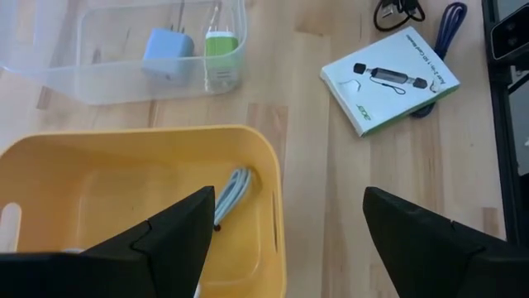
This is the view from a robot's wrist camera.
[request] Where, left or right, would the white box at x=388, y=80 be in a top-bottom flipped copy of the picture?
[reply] right
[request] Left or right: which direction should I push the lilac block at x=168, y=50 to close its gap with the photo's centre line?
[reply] right
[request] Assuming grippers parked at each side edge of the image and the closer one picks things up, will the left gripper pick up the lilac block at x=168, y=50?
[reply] yes
